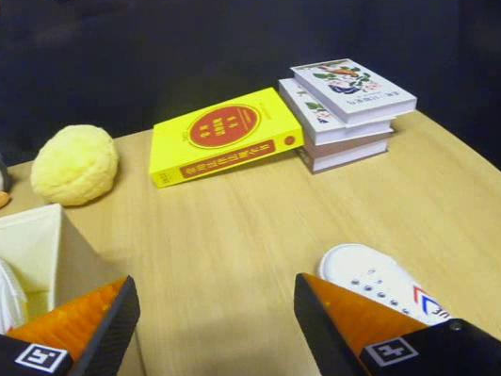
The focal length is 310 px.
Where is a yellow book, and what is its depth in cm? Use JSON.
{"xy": [237, 131], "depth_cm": 50.7}
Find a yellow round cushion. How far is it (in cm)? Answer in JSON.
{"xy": [74, 166], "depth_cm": 44.9}
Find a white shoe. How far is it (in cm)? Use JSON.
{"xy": [355, 268], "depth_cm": 28.4}
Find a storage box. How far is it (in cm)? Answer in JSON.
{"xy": [33, 237], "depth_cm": 26.6}
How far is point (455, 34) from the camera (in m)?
0.65
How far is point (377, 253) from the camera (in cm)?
29.1
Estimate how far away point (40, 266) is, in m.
0.29
